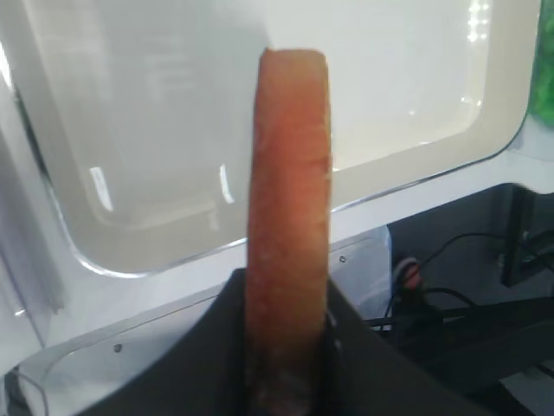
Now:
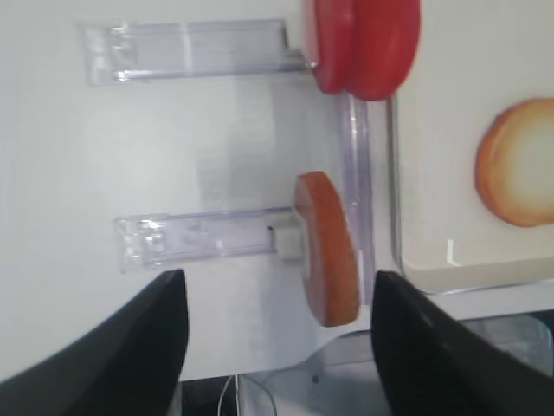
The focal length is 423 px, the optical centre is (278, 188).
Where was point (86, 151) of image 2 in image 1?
out of view
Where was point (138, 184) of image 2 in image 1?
out of view
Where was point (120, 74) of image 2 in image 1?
out of view
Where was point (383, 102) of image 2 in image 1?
out of view
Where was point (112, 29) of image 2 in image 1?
out of view
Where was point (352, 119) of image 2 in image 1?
out of view
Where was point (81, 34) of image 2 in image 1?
out of view
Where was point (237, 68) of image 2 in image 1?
out of view
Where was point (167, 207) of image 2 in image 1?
out of view
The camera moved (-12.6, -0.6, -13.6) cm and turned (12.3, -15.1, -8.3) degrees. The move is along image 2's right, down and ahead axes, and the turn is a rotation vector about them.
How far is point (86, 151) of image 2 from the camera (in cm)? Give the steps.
In image 1: out of view, so can't triangulate
Depth by eye ≈ 29.1 cm
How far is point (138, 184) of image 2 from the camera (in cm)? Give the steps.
In image 1: out of view, so can't triangulate
Depth by eye ≈ 29.8 cm
